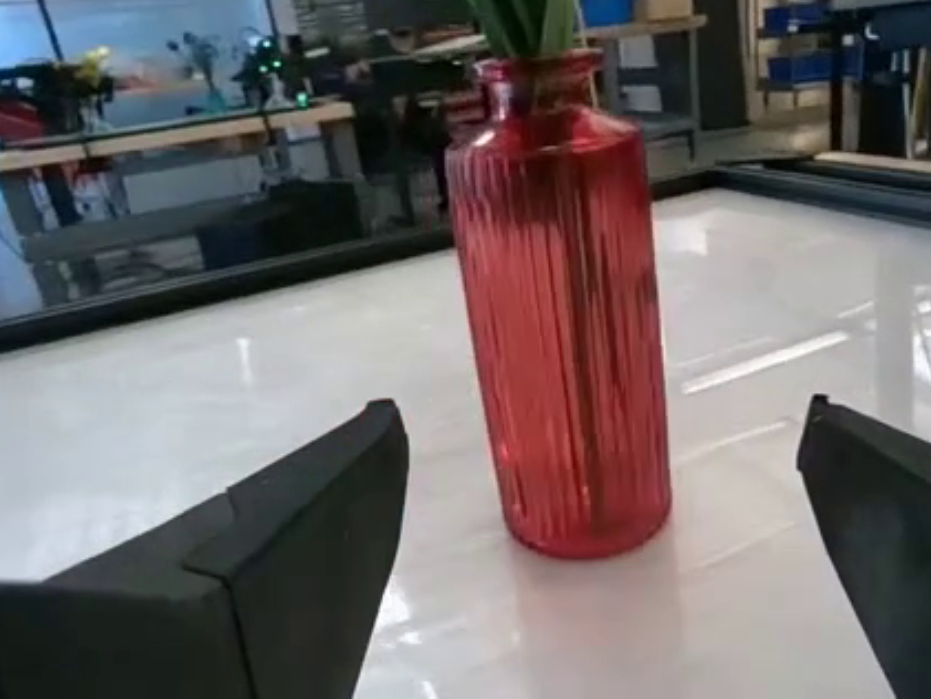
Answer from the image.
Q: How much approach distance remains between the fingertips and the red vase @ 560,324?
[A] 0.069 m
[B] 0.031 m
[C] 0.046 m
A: [A] 0.069 m
